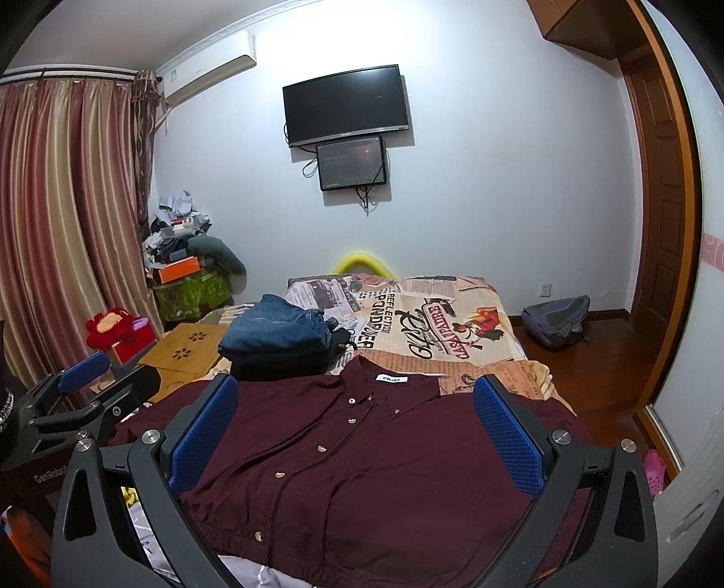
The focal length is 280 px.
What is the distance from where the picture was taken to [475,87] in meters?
1.153

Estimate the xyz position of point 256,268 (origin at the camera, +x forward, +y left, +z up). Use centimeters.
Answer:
(188.4, 69.2, 22.0)

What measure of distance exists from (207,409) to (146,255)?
2.143 metres

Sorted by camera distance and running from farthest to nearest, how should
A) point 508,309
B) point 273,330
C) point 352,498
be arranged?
point 508,309
point 273,330
point 352,498

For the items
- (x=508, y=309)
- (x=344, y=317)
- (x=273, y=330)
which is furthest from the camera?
(x=508, y=309)

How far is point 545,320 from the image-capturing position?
1311 millimetres

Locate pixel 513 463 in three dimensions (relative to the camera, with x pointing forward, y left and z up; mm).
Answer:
(69, -52, -54)

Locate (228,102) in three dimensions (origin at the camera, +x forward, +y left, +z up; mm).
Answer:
(1429, 869, 1363)

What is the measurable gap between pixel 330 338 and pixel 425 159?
127.6 centimetres

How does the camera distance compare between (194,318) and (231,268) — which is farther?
(231,268)

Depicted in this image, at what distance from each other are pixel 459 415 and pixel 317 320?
0.375 m

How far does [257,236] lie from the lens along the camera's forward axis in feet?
5.870

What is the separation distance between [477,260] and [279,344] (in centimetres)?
141.1

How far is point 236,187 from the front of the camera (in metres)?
1.679

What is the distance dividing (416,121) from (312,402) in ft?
5.010

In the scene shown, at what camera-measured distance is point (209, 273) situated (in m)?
1.698

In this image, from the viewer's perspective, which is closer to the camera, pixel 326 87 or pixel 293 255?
pixel 326 87

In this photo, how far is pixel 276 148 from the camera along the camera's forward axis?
1530mm

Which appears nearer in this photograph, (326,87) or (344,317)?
(344,317)

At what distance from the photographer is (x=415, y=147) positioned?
1.388m

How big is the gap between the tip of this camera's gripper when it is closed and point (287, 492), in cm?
22.3

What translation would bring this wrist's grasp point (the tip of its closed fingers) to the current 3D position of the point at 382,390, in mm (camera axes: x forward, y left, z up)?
(377, -53, -135)

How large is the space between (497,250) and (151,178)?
2.658 meters

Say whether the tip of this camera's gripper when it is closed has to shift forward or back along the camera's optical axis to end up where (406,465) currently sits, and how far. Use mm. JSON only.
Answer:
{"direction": "forward", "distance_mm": 169}

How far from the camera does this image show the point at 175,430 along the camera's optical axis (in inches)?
2.66

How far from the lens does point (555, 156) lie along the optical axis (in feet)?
3.921

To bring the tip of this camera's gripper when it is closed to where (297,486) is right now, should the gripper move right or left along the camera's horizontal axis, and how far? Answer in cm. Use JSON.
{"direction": "left", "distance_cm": 6.4}
